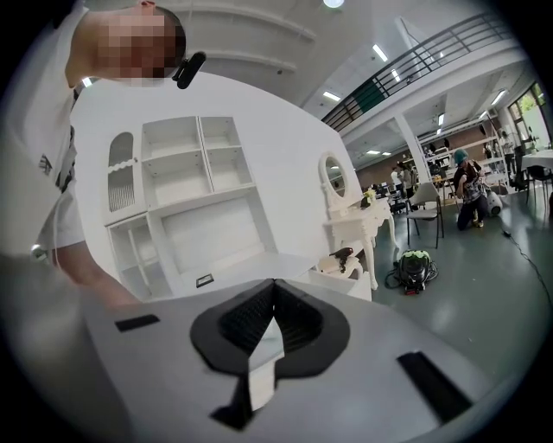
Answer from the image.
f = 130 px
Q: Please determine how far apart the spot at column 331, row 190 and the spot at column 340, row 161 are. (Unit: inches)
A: 23.9 inches.
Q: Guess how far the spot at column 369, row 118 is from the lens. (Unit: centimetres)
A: 253.0 centimetres.
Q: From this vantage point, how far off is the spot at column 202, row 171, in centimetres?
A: 93.4 centimetres.
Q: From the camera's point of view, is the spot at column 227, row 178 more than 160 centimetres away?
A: No.
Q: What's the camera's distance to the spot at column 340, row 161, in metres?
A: 1.727 metres.
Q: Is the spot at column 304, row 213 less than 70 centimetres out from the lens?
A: No.
